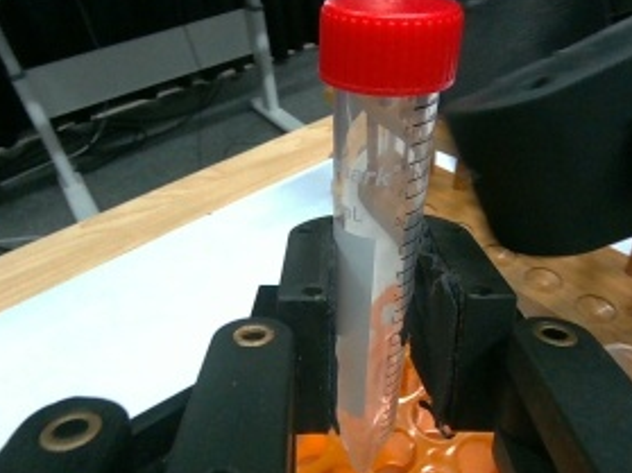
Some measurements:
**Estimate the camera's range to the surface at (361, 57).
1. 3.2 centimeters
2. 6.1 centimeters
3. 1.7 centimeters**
2.

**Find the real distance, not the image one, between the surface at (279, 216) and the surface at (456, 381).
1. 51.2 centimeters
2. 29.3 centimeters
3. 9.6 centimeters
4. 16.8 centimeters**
2.

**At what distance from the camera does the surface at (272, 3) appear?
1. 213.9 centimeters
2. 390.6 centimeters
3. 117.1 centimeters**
1.

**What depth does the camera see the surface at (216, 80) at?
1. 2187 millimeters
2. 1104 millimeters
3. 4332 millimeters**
1.

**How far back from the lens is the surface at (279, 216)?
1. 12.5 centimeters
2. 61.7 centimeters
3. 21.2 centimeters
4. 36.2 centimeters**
4.

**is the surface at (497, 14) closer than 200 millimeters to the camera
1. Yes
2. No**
1.

